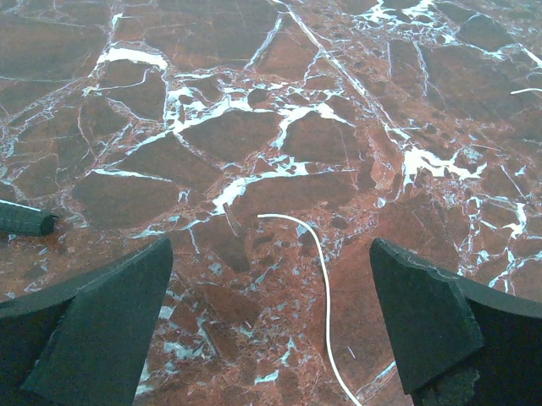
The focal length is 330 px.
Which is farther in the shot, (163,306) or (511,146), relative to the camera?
(511,146)

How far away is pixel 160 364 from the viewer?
0.612 feet

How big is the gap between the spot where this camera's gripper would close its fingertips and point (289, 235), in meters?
0.093

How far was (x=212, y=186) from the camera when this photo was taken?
0.255 m

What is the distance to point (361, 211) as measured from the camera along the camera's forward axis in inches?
10.26

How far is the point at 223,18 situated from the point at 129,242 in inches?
11.33

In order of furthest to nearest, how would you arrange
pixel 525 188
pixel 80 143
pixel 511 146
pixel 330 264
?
pixel 511 146
pixel 525 188
pixel 80 143
pixel 330 264

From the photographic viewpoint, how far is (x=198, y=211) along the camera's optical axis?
0.242m

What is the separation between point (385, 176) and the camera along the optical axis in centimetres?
28.4

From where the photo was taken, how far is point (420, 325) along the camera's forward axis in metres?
0.101

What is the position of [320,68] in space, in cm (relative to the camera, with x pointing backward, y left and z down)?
(-35.1, -5.2, -14.4)

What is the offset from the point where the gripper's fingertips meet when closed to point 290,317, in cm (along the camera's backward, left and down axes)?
(-6.0, -1.8, 5.4)

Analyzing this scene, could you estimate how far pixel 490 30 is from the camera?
45.3 cm

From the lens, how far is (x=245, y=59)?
1.124 feet

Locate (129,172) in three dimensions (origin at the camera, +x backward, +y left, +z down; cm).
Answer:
(-25.1, 10.8, -2.4)

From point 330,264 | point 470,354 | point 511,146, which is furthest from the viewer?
point 511,146

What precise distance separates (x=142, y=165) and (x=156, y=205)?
0.039 meters

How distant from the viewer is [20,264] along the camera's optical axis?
204 mm

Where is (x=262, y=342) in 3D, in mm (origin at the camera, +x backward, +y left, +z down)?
(-200, 6, 84)

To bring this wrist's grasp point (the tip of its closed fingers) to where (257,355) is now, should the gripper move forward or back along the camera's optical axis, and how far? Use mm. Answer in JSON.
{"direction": "forward", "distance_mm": 46}

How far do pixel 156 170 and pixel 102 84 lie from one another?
0.111 m

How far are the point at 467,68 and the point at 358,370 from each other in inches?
14.75

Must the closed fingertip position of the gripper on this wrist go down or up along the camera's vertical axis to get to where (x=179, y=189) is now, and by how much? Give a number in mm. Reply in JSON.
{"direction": "up", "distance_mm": 29}

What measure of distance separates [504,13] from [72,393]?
2.130 feet

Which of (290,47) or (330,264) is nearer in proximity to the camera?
(330,264)

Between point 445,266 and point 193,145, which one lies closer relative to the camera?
point 445,266

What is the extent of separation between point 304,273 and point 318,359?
5.4 centimetres
